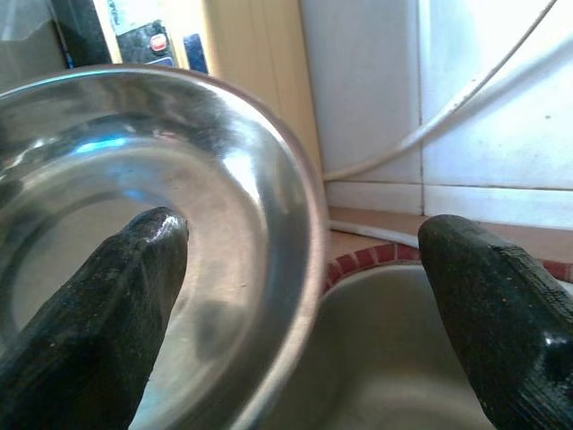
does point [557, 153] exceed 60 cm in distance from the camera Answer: no
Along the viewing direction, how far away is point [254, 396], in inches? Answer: I'd say 3.3 in.
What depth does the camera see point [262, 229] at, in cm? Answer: Maybe 13.2 cm.
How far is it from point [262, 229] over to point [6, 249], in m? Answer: 0.111 m or so.
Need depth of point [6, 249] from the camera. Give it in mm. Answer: It's about 149 mm away.
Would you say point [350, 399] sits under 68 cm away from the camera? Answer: yes
